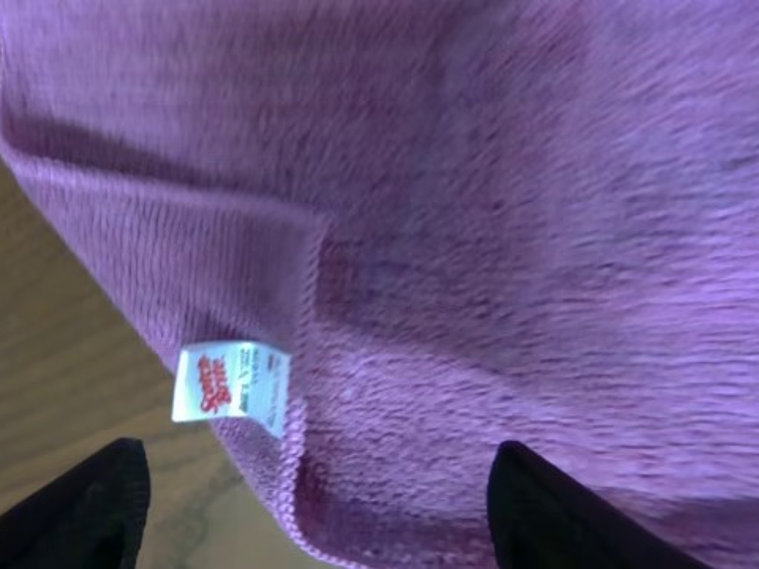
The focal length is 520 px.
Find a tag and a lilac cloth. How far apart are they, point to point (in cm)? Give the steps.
Tag: pixel (231, 372), depth ≈ 13.2 cm
Lilac cloth: pixel (470, 196), depth ≈ 12.6 cm
Gap across the image ≈ 7.4 cm
Depth gap = 13.2 - 12.6 = 0.6 cm
Distance = √(gap across the image² + depth gap²) = √(7.4² + 0.6²) = 7.4 cm
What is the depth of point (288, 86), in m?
0.130
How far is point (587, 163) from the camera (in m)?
0.119
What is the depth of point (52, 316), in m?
0.158
